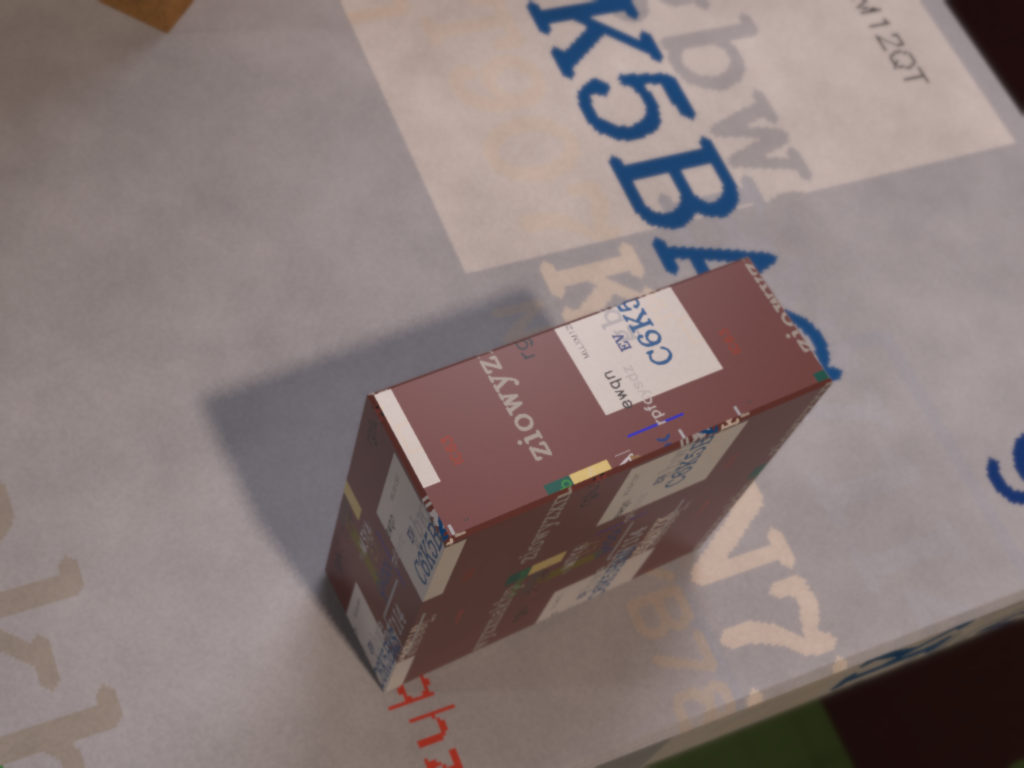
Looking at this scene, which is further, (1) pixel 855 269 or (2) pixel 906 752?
(2) pixel 906 752

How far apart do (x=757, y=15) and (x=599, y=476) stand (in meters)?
0.22

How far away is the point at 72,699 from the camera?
268 millimetres

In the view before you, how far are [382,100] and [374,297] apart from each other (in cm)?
5.9

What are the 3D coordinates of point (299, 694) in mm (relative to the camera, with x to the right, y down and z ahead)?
(-42, 61, 277)

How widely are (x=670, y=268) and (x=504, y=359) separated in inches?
4.83

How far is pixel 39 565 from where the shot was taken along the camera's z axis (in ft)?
0.92

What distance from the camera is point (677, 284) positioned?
0.820 ft

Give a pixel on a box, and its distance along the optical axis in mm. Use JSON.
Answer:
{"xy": [561, 465], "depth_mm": 227}

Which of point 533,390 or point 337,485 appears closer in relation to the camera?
point 533,390

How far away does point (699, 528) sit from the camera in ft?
0.96

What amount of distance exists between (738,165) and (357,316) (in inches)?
4.46

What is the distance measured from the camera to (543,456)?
0.745 ft

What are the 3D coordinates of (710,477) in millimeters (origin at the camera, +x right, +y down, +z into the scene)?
(37, 17, 262)

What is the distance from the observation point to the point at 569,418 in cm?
23.2

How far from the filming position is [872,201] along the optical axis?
0.37 meters

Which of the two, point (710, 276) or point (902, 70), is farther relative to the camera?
point (902, 70)

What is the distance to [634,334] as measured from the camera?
243mm
